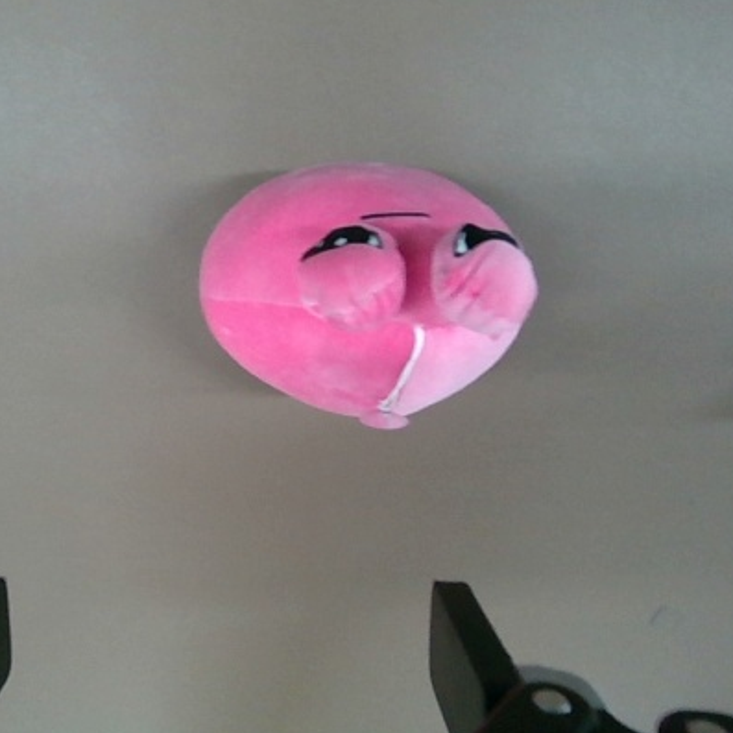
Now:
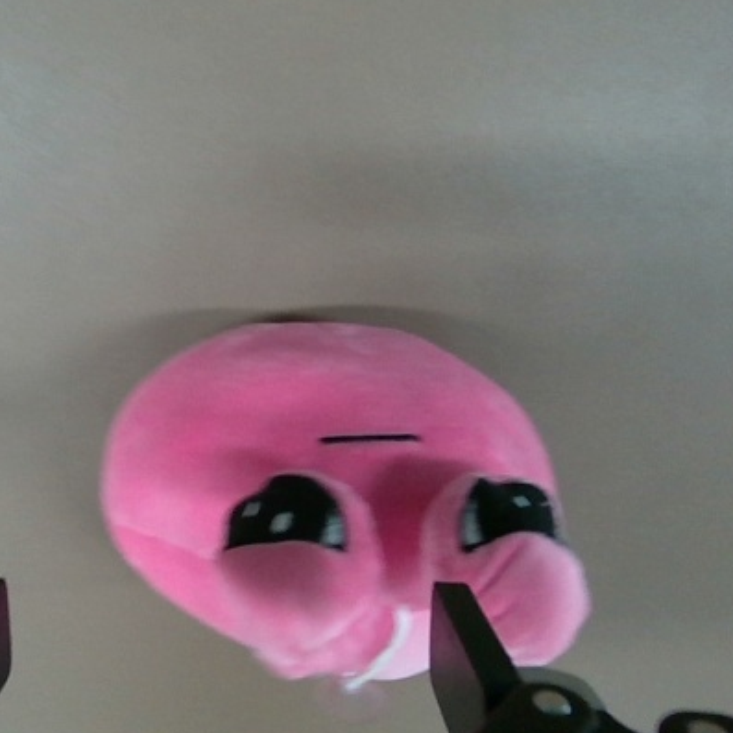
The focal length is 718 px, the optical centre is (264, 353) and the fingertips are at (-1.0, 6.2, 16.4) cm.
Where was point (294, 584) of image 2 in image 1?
[351, 262]
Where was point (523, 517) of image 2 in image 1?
[494, 236]
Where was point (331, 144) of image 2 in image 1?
[361, 40]
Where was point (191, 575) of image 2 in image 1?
[273, 323]
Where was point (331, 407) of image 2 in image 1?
[368, 195]
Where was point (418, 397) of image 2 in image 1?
[428, 194]
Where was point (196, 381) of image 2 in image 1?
[270, 194]
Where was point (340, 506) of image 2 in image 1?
[378, 234]
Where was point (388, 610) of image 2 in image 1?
[408, 327]
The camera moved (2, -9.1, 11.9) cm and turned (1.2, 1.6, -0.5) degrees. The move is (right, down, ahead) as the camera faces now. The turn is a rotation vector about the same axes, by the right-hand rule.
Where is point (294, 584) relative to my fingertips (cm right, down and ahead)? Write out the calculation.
Same point in image 1: (351, 262)
Lens distortion: small
Corrected for the turn = (351, 262) rotated by (-1.2, -1.6, 0.5) degrees = (331, 278)
Shift in y = 278 − 584 = -306 px
Pixels from centre = 278 − 353 = -75 px
Depth = (focal length × move down − pixels from centre × move ahead) / shift = (718 × (-9.1) − (-75) × 11.9) / (-306) = (-6533.8 − (-892.5)) / (-306) = -5641.3 / (-306) = 18.4 cm
Right of the camera = (x − centre x) × depth / focal length = (294 − 264) × 18.4 / 718 = 0.8 cm
Down from the camera = (y − centre y) × depth / focal length = (584 − 353) × 18.4 / 718 = 5.9 cm
From the fingertips = (right, down, depth) − fingertips = (0.8, 5.9, 18.4) − (-1.0, 6.2, 16.4) = (1.8, -0.3, 2.0) cm
Would the fingertips close on that exact spot? no
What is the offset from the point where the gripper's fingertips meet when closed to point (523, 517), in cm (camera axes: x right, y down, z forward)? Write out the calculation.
Same point in image 1: (494, 236)
Lens distortion: small
Corrected for the turn = (494, 236) rotated by (-1.2, -1.6, 0.5) degrees = (472, 254)
Shift in y = 254 − 517 = -263 px
Pixels from centre = 254 − 353 = -99 px
Depth = (focal length × move down − pixels from centre × move ahead) / shift = (718 × (-9.1) − (-99) × 11.9) / (-263) = (-6533.8 − (-1178.1)) / (-263) = -5355.7 / (-263) = 20.4 cm
Right of the camera = (x − centre x) × depth / focal length = (523 − 264) × 20.4 / 718 = 7.4 cm
Down from the camera = (y − centre y) × depth / focal length = (517 − 353) × 20.4 / 718 = 4.7 cm
From the fingertips = (right, down, depth) − fingertips = (7.4, 4.7, 20.4) − (-1.0, 6.2, 16.4) = (8.4, -1.5, 4.0) cm
Would the fingertips close on that exact spot? no
